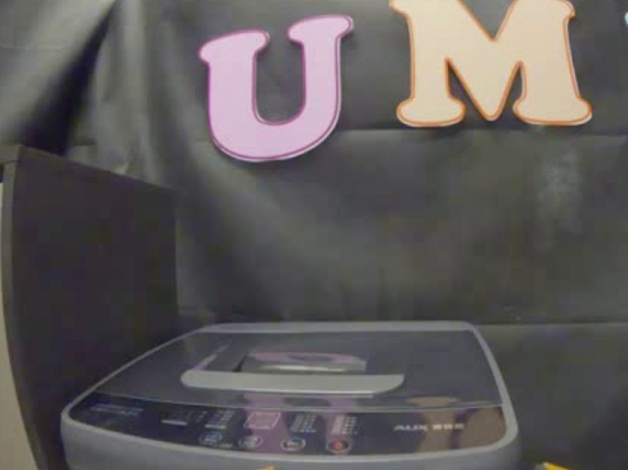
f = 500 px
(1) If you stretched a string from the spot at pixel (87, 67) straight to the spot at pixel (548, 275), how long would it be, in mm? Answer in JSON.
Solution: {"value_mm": 440}
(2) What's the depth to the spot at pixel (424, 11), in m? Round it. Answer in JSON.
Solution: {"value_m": 0.34}
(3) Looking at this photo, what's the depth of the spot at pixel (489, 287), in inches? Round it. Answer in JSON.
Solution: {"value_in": 13}
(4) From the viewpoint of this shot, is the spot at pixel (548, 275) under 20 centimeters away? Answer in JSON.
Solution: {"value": false}
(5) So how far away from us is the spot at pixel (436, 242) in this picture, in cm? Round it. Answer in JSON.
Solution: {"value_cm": 34}
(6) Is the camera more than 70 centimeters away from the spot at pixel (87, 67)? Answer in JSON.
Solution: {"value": false}
